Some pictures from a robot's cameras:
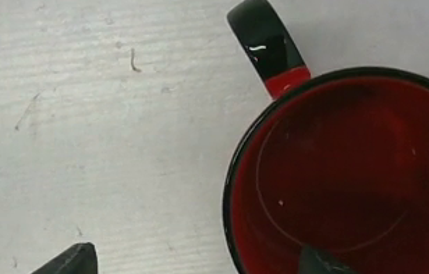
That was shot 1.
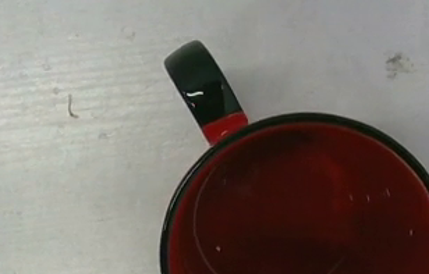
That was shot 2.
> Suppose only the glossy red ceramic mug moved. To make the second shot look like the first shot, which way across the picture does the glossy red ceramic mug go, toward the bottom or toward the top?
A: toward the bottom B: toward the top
B
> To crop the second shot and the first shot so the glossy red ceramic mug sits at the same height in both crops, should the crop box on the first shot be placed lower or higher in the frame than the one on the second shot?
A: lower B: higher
B
